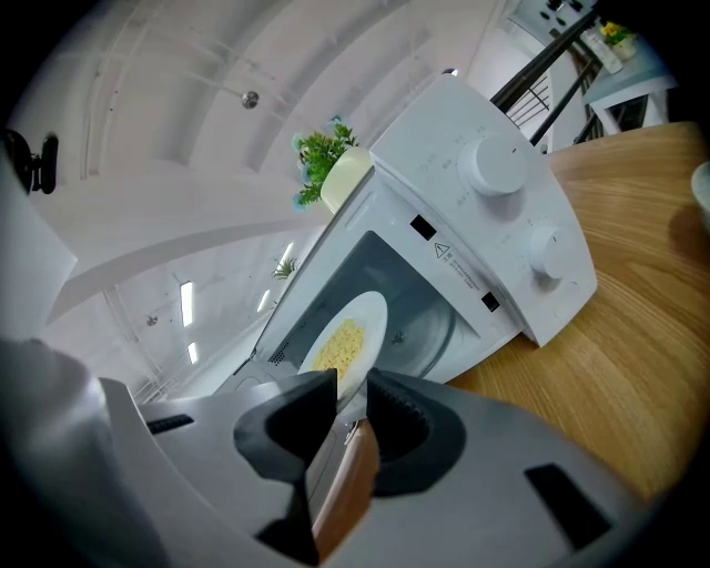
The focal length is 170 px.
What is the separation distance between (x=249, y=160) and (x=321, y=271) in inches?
137.22

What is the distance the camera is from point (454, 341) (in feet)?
0.679

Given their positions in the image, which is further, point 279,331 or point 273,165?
point 273,165

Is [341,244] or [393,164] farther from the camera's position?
[341,244]

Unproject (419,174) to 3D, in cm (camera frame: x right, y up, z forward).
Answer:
(4.6, 7.9, 10.2)

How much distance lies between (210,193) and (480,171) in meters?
2.360

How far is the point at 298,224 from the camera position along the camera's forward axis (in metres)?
2.556

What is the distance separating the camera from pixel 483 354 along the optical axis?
166 mm

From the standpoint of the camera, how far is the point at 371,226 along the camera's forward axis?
0.456 ft

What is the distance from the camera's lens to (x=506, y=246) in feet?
0.335

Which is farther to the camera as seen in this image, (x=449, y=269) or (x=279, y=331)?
(x=279, y=331)

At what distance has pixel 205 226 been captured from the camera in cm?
111.6

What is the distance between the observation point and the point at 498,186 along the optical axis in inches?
3.10

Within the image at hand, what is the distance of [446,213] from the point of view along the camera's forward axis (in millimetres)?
111

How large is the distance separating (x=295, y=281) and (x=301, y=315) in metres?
0.045

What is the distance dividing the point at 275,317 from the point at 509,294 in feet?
0.834

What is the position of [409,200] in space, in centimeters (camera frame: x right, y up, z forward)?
(4.3, 6.7, 11.8)
